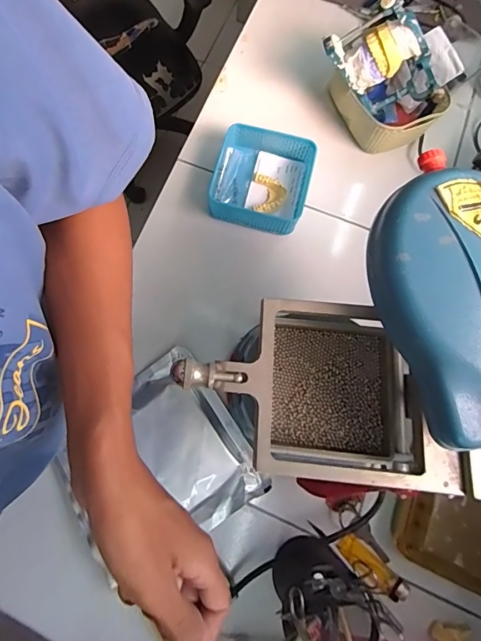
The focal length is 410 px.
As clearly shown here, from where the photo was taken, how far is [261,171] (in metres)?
0.602

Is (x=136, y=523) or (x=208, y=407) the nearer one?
(x=136, y=523)

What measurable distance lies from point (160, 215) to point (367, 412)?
0.389m

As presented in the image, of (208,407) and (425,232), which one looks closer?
(425,232)

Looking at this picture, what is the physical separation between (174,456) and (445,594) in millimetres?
341

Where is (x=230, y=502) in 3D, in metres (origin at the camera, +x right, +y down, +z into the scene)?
(-0.018, 0.204, 0.543)

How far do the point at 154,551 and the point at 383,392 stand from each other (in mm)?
250

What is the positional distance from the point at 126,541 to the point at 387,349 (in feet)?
0.941

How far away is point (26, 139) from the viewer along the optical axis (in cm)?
18.8

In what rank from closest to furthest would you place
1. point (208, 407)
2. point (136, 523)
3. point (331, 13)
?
point (136, 523)
point (208, 407)
point (331, 13)

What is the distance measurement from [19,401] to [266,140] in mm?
482

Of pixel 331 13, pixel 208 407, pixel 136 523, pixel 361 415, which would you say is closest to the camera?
pixel 136 523

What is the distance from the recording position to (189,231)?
1.998 ft

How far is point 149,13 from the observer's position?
111.4 cm

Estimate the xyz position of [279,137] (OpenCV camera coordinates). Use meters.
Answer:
(0.054, -0.272, 0.566)

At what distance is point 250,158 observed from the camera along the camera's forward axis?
0.595m

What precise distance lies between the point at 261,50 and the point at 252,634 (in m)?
0.821

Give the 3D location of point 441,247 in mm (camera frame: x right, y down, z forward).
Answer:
(140, -57, 303)

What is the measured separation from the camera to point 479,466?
34.5 centimetres

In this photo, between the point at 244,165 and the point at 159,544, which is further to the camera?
the point at 244,165

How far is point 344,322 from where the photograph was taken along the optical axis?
422 mm

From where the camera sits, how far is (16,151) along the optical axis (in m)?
0.183

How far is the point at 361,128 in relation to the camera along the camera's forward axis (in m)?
0.603
